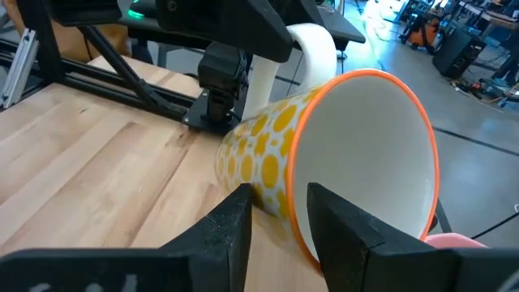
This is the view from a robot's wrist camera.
[request] If this photo were printed and then turned round through a full circle, which side would the yellow-patterned mug be on, right or left?
[reply] right
[request] Would turning the camera to the left make the yellow-patterned mug drift toward the edge of the frame?
[reply] yes
